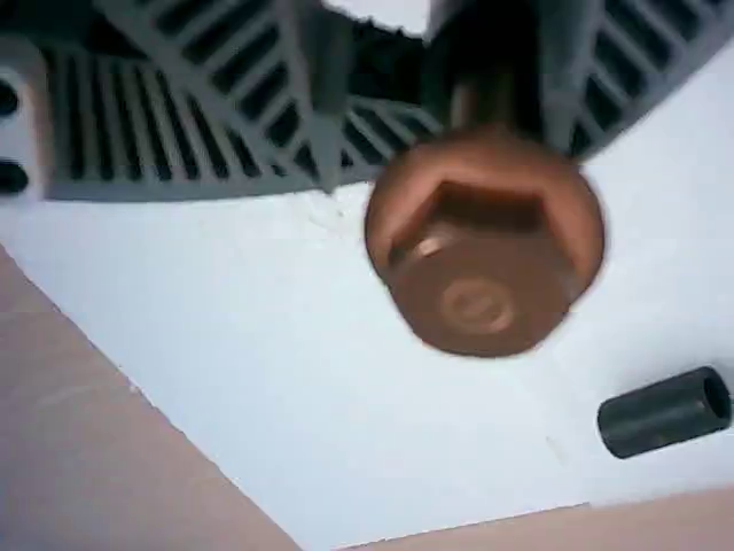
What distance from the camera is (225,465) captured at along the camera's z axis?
0.21 metres

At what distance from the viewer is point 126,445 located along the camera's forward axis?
0.20 m

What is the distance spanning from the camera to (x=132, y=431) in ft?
0.67

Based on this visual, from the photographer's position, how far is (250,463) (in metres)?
0.21

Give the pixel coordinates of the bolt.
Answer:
(483, 258)

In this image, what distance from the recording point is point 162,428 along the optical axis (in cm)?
20.9

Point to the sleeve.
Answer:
(664, 411)

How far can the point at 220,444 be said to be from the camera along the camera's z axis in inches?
8.36
